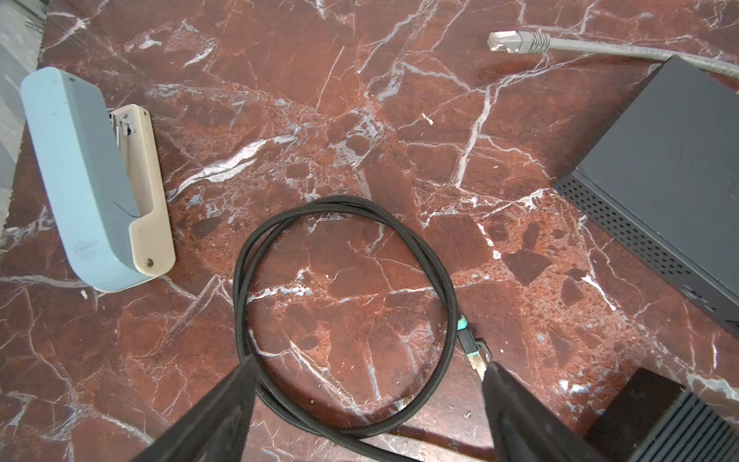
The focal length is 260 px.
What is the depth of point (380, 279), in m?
0.197
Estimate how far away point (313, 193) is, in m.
0.213
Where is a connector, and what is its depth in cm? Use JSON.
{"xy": [519, 42], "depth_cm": 19.3}
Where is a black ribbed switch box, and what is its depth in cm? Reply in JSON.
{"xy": [652, 180], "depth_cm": 16.1}
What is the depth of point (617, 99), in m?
0.195
